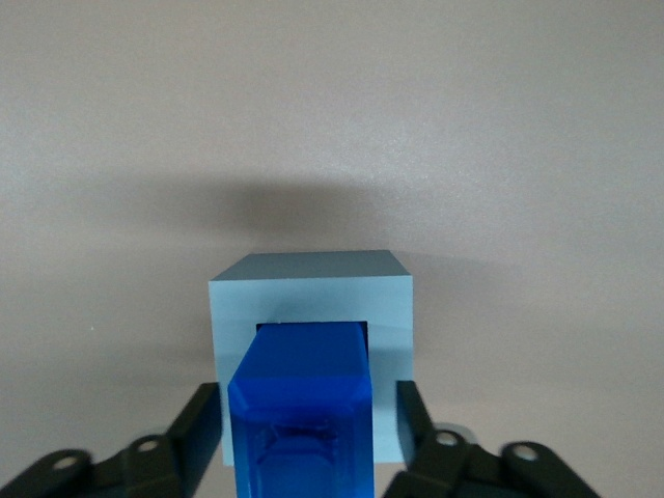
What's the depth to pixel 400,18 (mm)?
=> Maybe 237 mm.
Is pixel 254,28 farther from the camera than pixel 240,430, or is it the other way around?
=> pixel 254,28
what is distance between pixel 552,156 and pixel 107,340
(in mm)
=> Just about 311 mm.
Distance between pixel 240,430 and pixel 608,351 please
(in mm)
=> It comes to 253 mm.
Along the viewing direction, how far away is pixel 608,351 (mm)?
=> Depth: 265 mm.
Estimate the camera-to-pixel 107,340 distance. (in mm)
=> Estimated at 262 mm.
